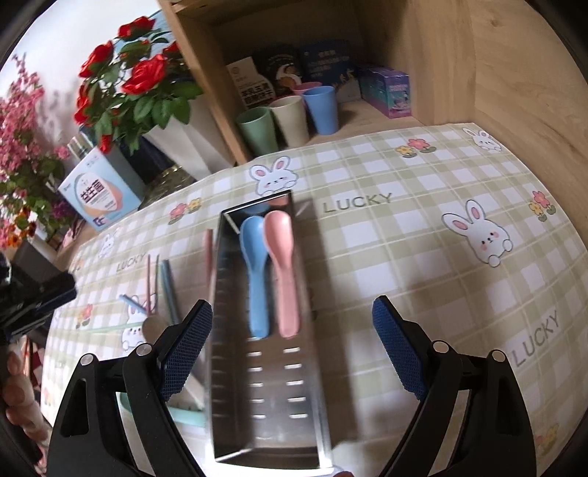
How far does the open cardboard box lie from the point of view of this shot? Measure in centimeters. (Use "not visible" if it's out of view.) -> not visible
Find the depth of the box located at (97, 191). Measure in centimeters. (Use "not visible" if it's out of view.) -> 47.8
Give the pixel coordinates of the blue spoon. (Use "not visible" if it's out of view.) -> (255, 275)
In this picture, how far from the camera is the checked tablecloth located at (404, 228)? Measure in centimeters. (Use "not visible" if it's out of view.) -> 23.4
how far away is the beige spoon from the camera in this shot
Measure in centimeters. (Use "not visible" if it's out of view.) -> 23.3
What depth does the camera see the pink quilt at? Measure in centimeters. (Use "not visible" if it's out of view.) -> not visible
